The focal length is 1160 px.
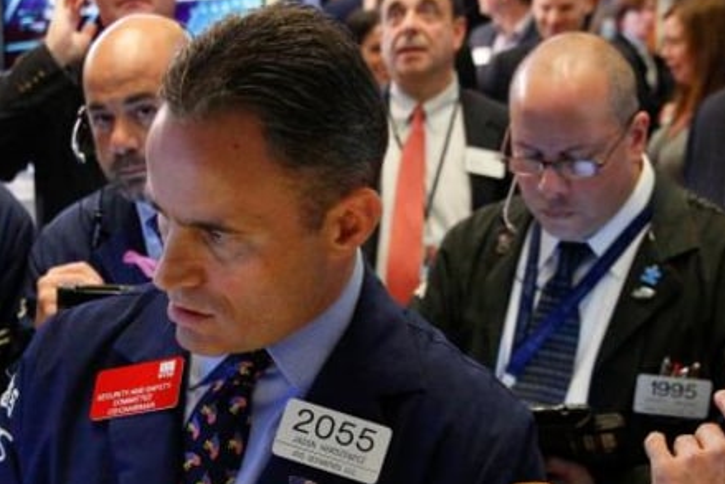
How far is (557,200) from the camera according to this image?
7.32ft

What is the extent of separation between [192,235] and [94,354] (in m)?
0.25

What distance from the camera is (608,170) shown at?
7.33 feet

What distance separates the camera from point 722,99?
320 centimetres

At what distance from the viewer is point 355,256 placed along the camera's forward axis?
1.41m

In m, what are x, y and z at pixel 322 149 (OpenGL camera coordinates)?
(-0.04, 0.10, -1.29)

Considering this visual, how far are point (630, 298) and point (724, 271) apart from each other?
7.4 inches

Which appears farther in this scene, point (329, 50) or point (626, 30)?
point (626, 30)

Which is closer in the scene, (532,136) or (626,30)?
(532,136)

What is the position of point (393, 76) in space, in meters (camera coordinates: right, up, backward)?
(0.09, 0.49, -3.45)

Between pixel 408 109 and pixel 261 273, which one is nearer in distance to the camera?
pixel 261 273

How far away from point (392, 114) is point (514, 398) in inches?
84.5

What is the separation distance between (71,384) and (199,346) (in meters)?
0.20

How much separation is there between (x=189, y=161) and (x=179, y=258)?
0.11 metres

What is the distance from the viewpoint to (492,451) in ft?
4.24

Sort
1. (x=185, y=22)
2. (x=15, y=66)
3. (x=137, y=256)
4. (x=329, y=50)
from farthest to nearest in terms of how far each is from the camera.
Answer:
(x=185, y=22)
(x=15, y=66)
(x=137, y=256)
(x=329, y=50)

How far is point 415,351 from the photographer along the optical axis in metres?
1.37

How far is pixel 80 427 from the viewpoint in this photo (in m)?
1.40

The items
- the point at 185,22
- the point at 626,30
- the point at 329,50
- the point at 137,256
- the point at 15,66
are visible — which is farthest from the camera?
the point at 626,30

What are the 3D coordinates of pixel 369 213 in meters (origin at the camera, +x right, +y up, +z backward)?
(0.01, 0.03, -1.36)

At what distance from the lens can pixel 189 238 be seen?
4.27ft

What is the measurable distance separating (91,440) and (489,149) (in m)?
2.10

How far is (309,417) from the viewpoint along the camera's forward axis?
1.31 metres
